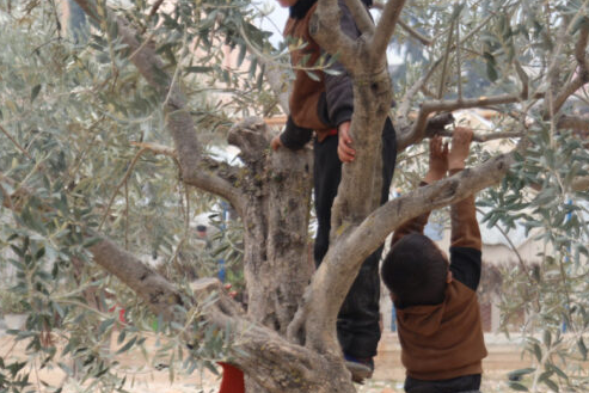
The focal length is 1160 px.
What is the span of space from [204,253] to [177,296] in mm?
2333

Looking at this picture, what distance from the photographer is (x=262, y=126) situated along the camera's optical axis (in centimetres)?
475

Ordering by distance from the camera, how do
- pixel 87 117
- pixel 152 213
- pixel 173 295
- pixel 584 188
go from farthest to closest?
pixel 152 213 > pixel 87 117 > pixel 173 295 > pixel 584 188

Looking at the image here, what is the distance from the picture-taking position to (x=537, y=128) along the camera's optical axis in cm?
331

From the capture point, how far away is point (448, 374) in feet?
15.1

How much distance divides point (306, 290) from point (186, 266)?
1.69 m

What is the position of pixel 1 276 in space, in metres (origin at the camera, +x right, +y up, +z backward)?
(-1.00, -0.27, -3.97)

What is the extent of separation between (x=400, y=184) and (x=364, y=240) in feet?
7.34

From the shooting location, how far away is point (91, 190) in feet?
13.1

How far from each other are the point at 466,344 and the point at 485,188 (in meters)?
1.02

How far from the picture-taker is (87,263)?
3539mm

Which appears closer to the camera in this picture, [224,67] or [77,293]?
[77,293]

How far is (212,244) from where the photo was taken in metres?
5.65

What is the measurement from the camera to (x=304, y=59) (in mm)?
3610

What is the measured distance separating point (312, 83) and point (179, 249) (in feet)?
2.95

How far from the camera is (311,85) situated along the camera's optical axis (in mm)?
4280

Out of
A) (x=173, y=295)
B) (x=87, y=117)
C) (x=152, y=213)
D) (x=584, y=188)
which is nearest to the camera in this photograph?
(x=584, y=188)

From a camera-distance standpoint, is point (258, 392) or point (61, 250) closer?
point (61, 250)

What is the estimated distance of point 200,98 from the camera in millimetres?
8384

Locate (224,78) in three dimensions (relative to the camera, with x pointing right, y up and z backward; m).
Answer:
(-0.27, 0.46, -4.56)

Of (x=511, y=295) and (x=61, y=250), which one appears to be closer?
(x=61, y=250)

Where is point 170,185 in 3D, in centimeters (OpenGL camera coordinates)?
(-62, 5, -585)

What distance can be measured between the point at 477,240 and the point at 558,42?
162cm
